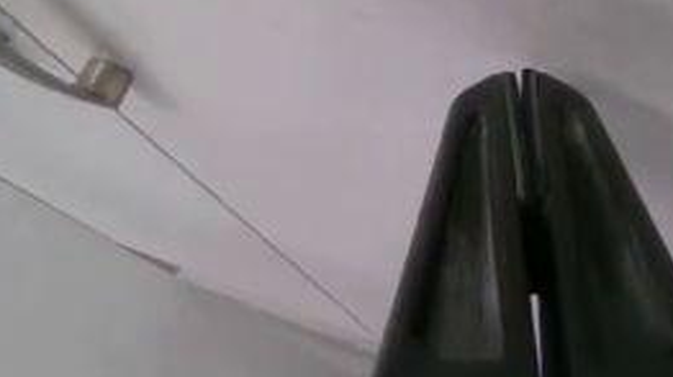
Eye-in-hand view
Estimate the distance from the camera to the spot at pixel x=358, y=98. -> Approximately 20.3 cm.
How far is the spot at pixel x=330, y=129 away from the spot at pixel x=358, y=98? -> Approximately 3.0 cm.
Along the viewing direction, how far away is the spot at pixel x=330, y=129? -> Approximately 23.2 cm.
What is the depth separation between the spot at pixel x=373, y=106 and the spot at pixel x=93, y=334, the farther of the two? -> Approximately 79.0 cm.
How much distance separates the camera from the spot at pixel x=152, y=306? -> Approximately 98.1 cm.
